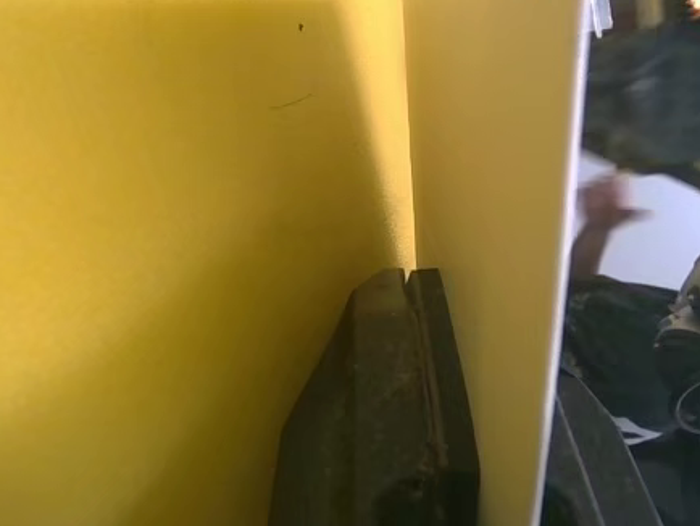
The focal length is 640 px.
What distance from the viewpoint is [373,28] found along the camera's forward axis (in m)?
0.12

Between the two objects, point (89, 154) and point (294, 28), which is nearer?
point (89, 154)

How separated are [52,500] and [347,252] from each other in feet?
0.19

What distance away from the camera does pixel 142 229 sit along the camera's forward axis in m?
0.07

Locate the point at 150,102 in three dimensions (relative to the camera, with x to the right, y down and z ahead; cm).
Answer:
(-2.2, -1.7, 6.8)

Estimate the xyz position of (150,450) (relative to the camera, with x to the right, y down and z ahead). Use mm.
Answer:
(-20, 19, 65)

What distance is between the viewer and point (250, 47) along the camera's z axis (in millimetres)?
85

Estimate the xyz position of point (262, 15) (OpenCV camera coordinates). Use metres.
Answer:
(-0.012, -0.035, 0.089)

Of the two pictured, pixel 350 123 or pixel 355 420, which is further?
pixel 350 123

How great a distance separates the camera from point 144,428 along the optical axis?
0.06m

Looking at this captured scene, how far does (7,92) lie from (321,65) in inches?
2.24

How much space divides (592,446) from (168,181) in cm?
5.2

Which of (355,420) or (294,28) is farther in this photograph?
(294,28)

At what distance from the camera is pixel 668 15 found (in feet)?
0.53

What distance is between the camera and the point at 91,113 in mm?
62

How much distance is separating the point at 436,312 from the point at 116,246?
37 mm

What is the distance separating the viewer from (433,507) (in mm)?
59

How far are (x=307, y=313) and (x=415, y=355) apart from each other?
0.02 metres

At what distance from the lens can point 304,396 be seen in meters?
0.08

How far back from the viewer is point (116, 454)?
2.44 inches

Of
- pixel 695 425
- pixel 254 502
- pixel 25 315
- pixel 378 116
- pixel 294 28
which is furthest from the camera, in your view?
pixel 695 425

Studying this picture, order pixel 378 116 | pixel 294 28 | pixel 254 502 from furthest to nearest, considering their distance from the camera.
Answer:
1. pixel 378 116
2. pixel 294 28
3. pixel 254 502

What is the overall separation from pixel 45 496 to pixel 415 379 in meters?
0.04
